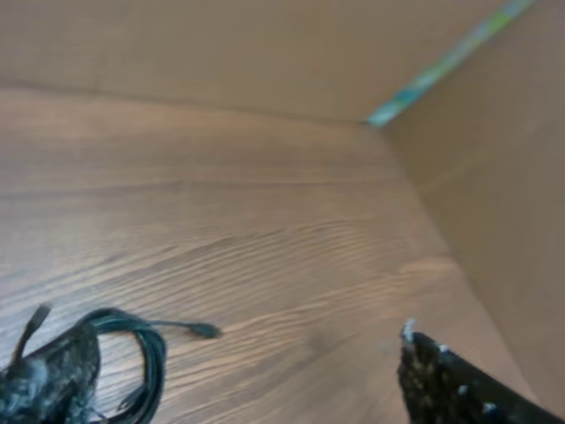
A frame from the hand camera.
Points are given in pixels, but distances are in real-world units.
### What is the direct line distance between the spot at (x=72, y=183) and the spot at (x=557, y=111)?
I'd say 0.881 m.

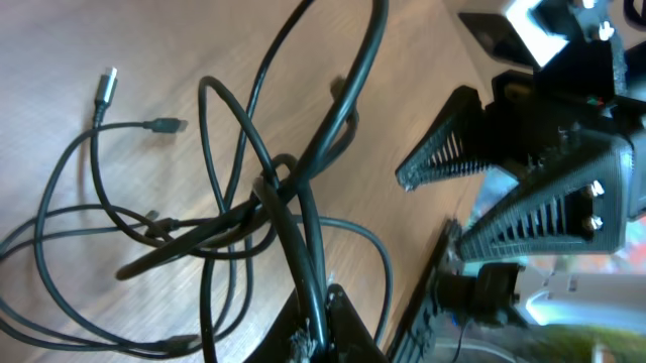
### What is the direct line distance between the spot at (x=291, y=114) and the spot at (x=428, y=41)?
I'd say 0.425 m.

